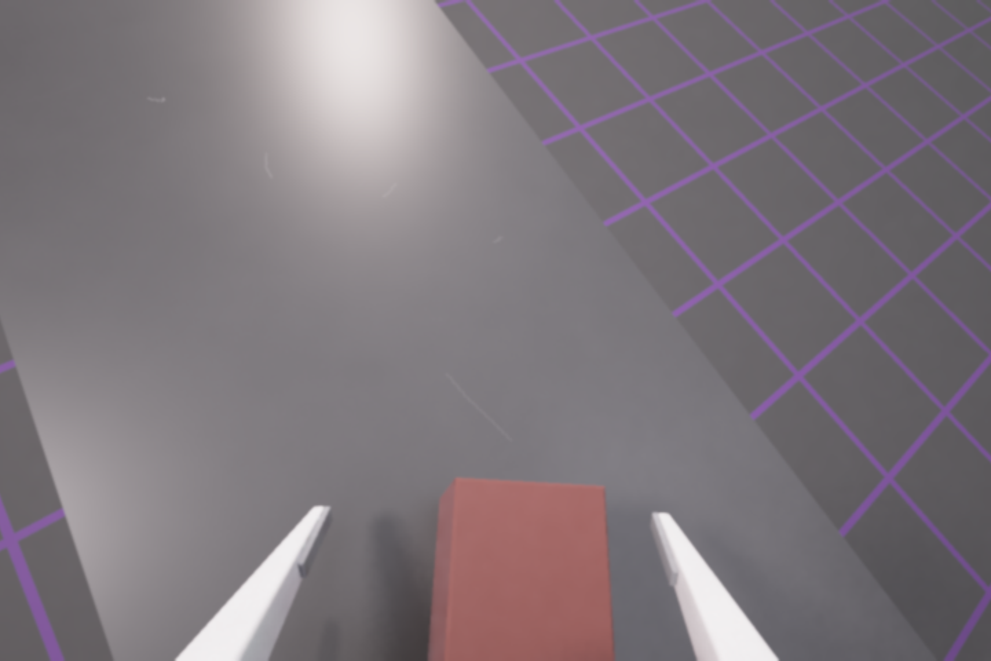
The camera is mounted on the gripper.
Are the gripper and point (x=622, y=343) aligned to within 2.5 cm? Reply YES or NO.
NO
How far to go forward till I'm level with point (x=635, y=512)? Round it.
3 cm
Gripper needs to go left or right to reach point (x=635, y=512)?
right
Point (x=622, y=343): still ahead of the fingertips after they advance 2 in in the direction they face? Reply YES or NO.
YES
